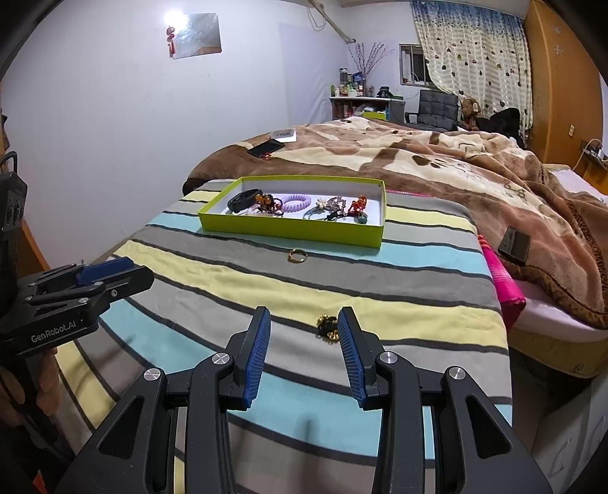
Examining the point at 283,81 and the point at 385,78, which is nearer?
the point at 283,81

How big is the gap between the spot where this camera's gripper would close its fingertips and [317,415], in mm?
79

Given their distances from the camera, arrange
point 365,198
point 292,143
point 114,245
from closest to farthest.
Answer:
point 365,198
point 292,143
point 114,245

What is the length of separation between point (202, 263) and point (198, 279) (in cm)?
2.9

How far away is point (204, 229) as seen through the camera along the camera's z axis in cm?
35.6

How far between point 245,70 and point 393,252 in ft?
6.245

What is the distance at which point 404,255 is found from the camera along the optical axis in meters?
0.266

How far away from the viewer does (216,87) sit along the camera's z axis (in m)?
1.291

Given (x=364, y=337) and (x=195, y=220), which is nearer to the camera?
(x=364, y=337)

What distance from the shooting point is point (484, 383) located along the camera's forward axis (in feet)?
0.422

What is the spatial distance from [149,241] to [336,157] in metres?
0.676

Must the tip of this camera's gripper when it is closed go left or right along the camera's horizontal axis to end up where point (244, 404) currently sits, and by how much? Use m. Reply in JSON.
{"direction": "left", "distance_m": 0.020}

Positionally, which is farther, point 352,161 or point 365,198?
point 352,161

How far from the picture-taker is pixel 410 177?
0.617 metres

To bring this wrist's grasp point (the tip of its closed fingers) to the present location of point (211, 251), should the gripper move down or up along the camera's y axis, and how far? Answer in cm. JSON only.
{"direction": "up", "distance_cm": 4.2}

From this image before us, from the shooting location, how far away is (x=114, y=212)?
1139 mm

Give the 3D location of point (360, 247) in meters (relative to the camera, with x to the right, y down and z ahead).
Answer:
(0.072, -0.010, 0.288)

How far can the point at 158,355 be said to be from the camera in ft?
0.589

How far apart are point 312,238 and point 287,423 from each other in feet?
0.728

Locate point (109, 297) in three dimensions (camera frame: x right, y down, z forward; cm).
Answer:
(-12.7, 2.8, 11.4)

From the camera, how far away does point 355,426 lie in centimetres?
12.9

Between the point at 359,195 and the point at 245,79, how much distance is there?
1729mm

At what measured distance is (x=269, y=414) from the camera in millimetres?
141

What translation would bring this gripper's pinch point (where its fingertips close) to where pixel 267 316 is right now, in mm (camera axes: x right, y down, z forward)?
(-19, -6, -16)

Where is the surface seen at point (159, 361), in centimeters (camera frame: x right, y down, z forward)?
(-13.5, 10.0, 17.4)

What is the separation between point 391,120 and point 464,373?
8.139ft

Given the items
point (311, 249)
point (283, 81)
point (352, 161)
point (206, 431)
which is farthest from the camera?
point (283, 81)
